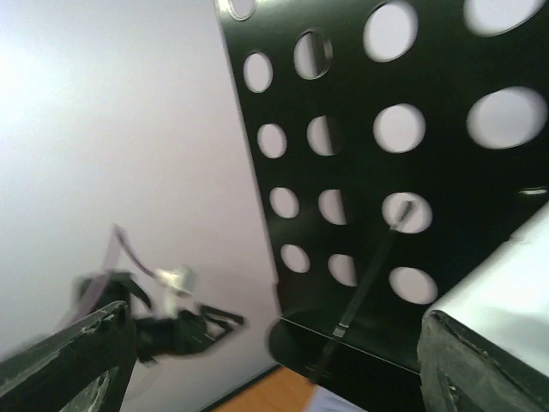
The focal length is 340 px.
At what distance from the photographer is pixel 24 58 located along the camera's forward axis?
532mm

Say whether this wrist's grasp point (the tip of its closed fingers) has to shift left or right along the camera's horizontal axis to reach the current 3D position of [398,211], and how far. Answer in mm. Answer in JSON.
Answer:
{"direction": "right", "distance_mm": 67}

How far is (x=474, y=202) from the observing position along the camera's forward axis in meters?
0.155

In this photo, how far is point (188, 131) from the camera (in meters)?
0.692

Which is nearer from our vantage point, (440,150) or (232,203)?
(440,150)

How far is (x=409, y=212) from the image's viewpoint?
0.589 feet

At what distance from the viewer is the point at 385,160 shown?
0.585ft

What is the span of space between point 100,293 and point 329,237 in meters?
0.346

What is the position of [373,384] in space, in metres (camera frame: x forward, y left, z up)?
(0.210, -0.063, -0.114)

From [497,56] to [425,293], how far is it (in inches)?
4.87

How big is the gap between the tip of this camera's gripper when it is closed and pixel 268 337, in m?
0.191

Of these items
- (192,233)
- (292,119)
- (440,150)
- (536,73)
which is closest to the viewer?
(536,73)

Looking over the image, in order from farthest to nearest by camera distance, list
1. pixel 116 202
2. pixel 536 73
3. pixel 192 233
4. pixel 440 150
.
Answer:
pixel 192 233, pixel 116 202, pixel 440 150, pixel 536 73

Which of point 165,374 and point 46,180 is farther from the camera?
point 165,374

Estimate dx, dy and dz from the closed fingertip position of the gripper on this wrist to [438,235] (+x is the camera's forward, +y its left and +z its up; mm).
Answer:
(77, -83, 16)

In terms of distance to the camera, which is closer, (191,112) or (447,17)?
(447,17)

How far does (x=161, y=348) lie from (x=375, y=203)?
1.300 feet

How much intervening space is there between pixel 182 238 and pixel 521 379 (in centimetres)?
71.2

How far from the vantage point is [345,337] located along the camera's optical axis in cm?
24.4

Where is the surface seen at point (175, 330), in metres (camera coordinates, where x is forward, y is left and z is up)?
(0.461, 0.136, -0.174)

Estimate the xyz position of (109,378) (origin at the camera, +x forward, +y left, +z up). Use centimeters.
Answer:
(8.3, 4.1, -4.3)

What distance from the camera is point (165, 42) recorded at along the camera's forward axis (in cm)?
63.6

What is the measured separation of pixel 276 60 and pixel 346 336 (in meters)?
0.195

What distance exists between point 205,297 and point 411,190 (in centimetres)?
68.5

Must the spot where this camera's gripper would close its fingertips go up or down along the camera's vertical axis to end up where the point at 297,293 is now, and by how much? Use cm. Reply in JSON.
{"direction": "down", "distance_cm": 3.7}

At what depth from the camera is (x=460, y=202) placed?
15.9cm

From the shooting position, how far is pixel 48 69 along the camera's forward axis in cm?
55.0
